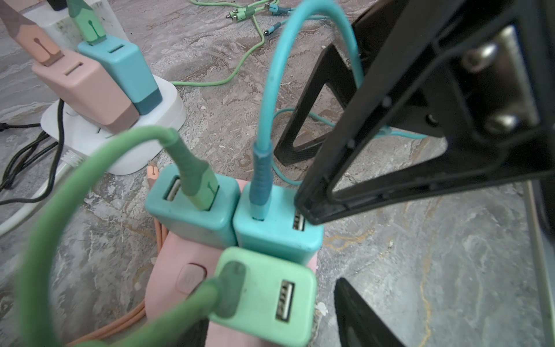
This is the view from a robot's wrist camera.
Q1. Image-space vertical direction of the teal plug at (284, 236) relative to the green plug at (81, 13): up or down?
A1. Down

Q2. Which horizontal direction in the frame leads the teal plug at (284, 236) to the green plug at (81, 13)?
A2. Left

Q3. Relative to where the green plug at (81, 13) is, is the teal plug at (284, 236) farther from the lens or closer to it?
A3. Closer

